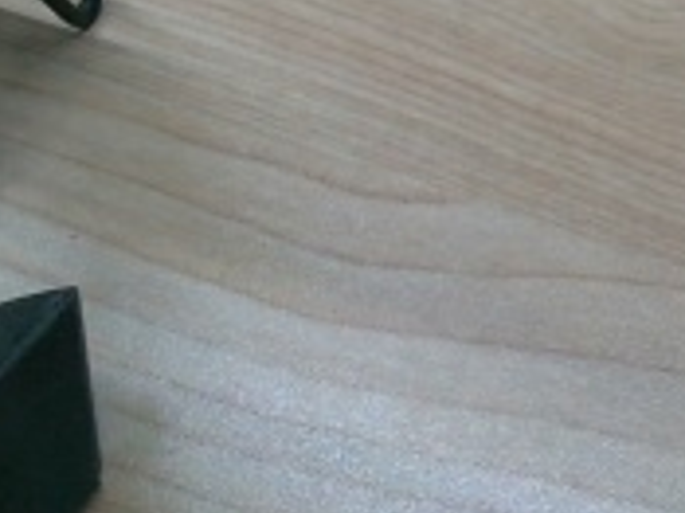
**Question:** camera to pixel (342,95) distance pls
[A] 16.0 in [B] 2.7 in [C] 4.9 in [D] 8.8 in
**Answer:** [C]

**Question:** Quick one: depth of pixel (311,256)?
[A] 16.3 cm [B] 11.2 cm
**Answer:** [B]

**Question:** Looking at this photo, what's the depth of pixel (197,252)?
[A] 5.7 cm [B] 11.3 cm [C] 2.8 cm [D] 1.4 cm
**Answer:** [B]

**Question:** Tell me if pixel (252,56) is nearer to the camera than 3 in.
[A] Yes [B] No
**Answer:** [B]

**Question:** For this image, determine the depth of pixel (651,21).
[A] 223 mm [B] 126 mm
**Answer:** [B]

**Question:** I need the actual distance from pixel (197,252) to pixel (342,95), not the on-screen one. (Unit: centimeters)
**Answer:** 3.1 cm

